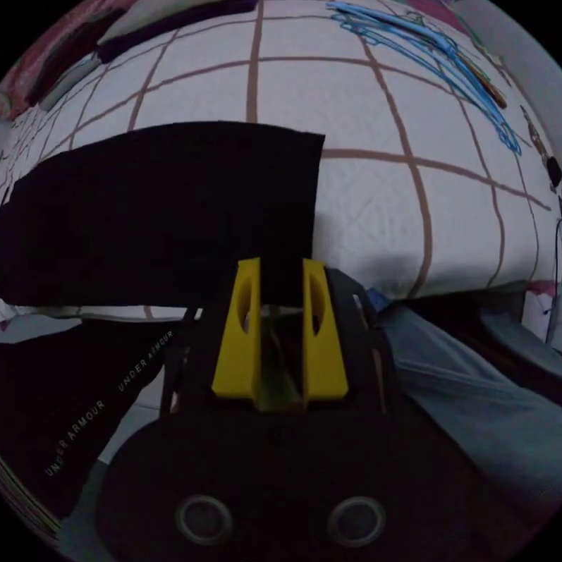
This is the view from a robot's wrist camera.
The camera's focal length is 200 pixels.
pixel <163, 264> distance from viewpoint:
271 millimeters.
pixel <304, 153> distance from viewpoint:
248 millimeters.
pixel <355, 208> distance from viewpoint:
255 millimeters.
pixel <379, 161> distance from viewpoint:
247 millimeters.
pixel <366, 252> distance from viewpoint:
269 millimeters.
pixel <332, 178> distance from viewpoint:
250 millimeters.
